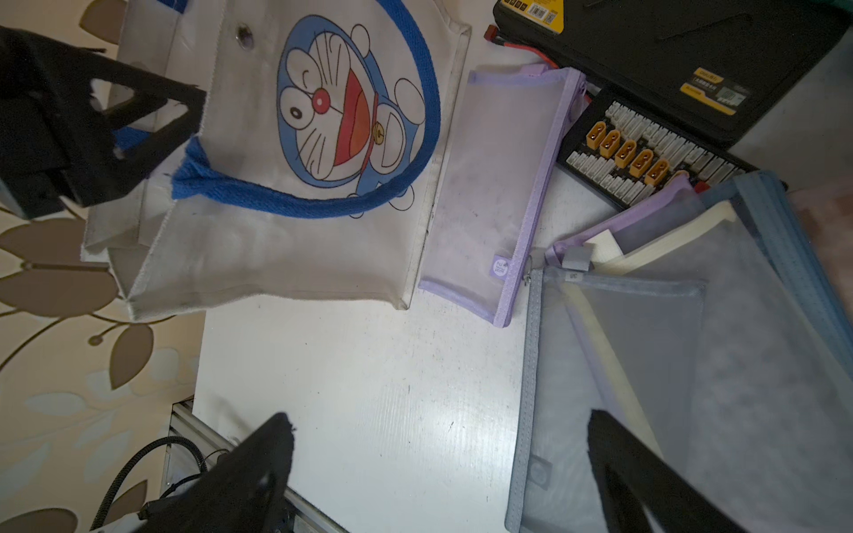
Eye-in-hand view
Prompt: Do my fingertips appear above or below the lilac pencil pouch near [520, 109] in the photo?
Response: Below.

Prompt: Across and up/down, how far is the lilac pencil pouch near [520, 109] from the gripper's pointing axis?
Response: Right: 87 millimetres, up: 81 millimetres.

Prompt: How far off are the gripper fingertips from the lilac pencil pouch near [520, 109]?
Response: 305 millimetres.

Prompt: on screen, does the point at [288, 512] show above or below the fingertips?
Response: Below.

